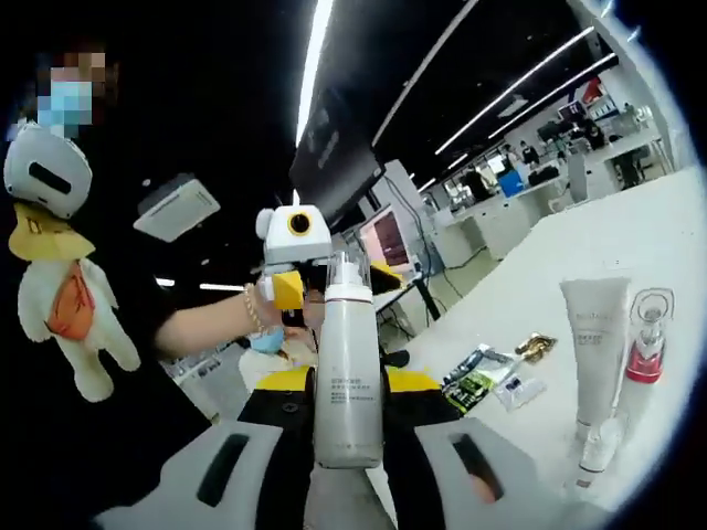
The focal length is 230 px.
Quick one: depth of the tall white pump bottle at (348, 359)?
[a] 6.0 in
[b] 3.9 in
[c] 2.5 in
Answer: [b]
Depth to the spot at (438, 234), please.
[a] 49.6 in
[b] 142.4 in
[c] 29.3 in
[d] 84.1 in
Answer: [b]
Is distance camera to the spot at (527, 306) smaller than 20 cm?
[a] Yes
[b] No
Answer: [b]
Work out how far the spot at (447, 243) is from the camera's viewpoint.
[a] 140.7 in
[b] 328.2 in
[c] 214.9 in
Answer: [a]
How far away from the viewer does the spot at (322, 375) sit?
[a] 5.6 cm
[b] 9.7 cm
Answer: [b]
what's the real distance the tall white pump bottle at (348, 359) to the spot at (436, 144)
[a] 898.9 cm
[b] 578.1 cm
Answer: [b]
